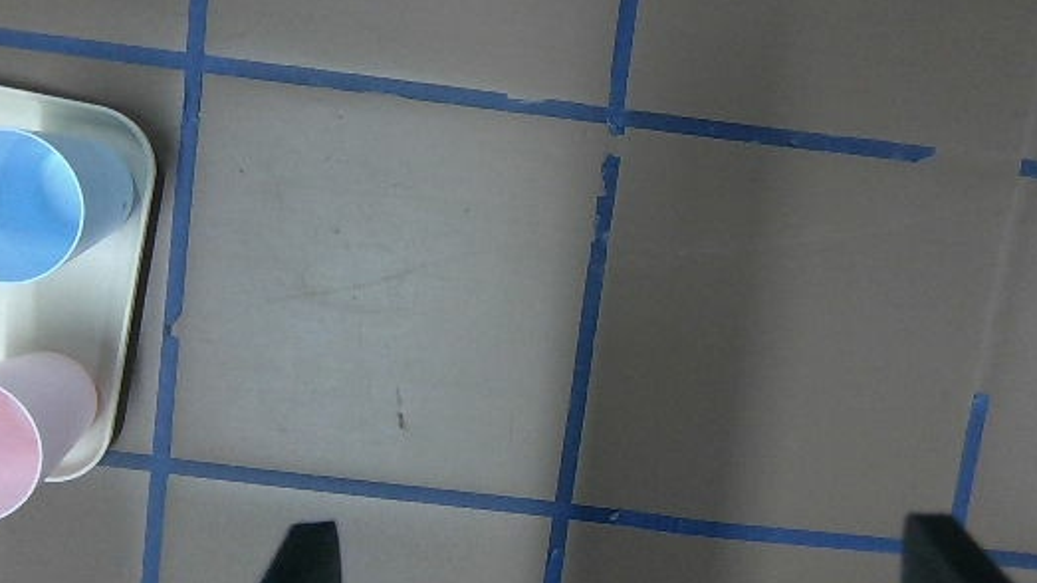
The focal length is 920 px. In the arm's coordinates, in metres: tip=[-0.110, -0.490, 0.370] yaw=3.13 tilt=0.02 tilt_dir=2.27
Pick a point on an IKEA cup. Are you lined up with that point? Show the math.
IKEA cup: pixel (20, 203)
Spot straight below the gripper: (556, 227)
Offset right in the image ≈ -0.289 m
Offset up in the image ≈ 0.022 m
Image right, in the arm's axes = (cos(yaw), sin(yaw)) = (cos(3.13), sin(3.13)) = (-1.000, 0.012)
Image up, in the arm's axes = (-sin(yaw), cos(yaw)) = (-0.012, -1.000)
Move = offset right × image right + offset up × image up = -0.289 × (-1.000, 0.012) + 0.022 × (-0.012, -1.000) = (0.289, -0.025) m
New position = tip + move = (-0.110, -0.490) + (0.289, -0.025) = (0.179, -0.515) m
Length of the move = √(0.289² + (-0.025)²) = 0.290 m
Lined up (within 0.02 m)? 0.290 ≥ 0.02, so no
